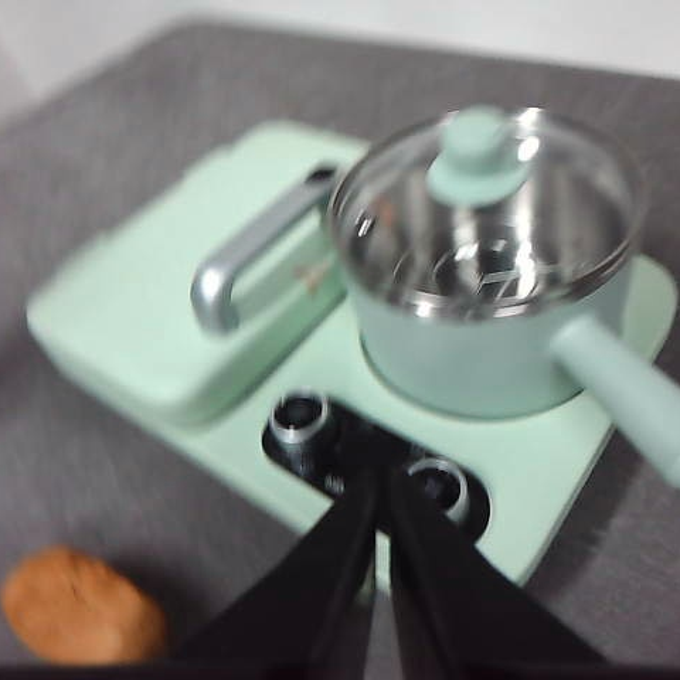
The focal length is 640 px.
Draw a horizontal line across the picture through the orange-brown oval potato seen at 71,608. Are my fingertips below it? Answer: No.
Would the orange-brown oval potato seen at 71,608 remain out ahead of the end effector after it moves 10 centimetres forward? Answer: yes
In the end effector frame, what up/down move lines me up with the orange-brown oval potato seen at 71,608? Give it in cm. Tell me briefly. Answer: Should be 17.1 centimetres down.
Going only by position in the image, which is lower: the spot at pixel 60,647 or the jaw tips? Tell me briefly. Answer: The spot at pixel 60,647 is lower in the image.
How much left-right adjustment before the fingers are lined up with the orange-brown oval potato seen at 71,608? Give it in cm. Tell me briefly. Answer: 15.5 centimetres left.
